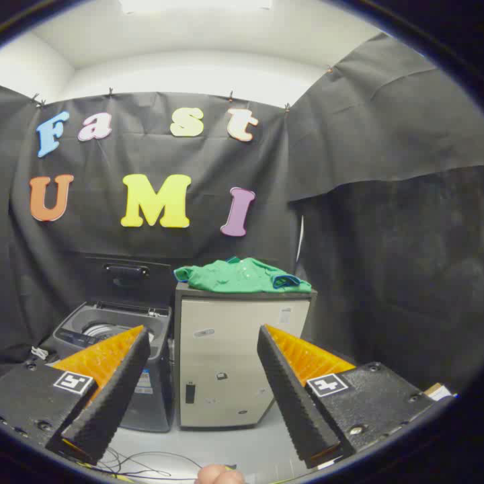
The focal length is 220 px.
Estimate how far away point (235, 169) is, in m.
1.112
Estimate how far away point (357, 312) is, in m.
0.665
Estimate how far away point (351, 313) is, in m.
0.699
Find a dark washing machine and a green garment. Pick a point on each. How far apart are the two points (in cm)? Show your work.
Dark washing machine: at (130, 284), depth ≈ 80.9 cm
Green garment: at (226, 276), depth ≈ 63.8 cm
Offset in the image plane ≈ 37.0 cm
Depth offset = 80.9 − 63.8 = 17.1 cm
Straight-line distance = √(offset in the image plane² + depth offset²) = √(37.0² + 17.1²) = 40.8 cm
